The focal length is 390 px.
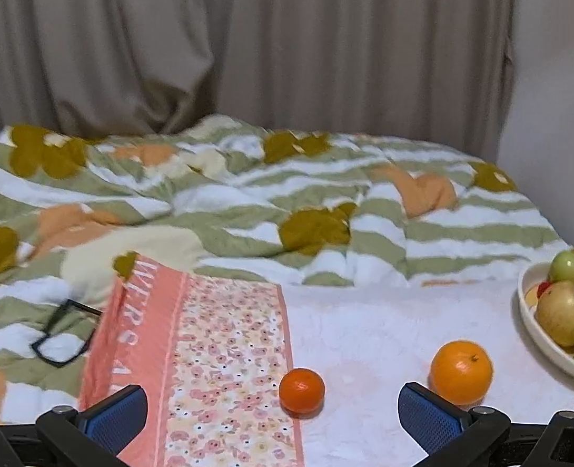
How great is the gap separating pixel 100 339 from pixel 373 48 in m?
1.331

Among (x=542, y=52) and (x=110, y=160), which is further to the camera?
(x=542, y=52)

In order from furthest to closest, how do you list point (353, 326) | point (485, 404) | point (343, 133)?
point (343, 133), point (353, 326), point (485, 404)

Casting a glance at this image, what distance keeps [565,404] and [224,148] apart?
1061 mm

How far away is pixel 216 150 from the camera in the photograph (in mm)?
1107

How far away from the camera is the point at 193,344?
1.163 feet

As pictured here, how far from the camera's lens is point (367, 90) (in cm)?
138.8

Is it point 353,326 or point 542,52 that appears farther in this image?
point 542,52

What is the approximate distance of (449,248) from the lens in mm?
842

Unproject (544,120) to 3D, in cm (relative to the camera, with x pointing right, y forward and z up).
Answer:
(86.2, 109.0, 41.8)

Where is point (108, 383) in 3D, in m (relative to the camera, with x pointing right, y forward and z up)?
(-0.157, 0.300, -0.127)

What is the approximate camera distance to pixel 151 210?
0.881 metres

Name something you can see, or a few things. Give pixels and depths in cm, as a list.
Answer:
- small orange mandarin [301, 391]: 28.8 cm

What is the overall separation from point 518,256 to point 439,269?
0.703 feet

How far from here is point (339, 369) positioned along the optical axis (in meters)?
0.337

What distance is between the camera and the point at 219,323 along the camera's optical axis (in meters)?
0.377

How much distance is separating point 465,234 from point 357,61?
777 mm

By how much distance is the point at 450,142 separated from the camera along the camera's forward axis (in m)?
1.544
